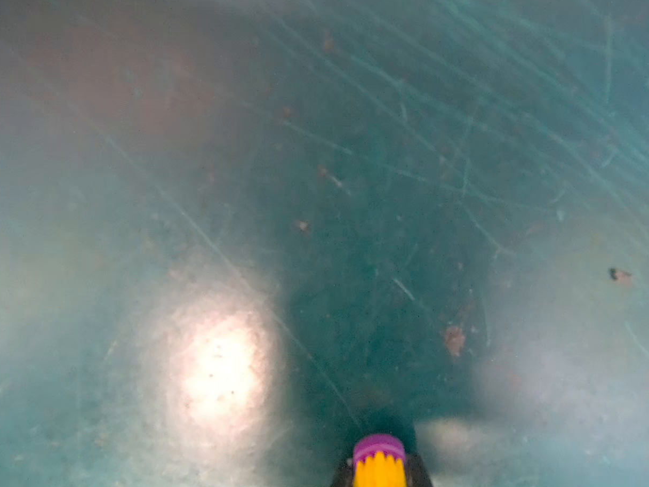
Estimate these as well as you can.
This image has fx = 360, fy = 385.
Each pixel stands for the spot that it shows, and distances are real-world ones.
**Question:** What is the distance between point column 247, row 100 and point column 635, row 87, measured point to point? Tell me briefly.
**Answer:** It's about 0.078m.

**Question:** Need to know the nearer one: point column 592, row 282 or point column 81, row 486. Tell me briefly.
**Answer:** I'd say point column 592, row 282.

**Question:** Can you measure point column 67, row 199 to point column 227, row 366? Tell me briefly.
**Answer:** About 0.046m apart.

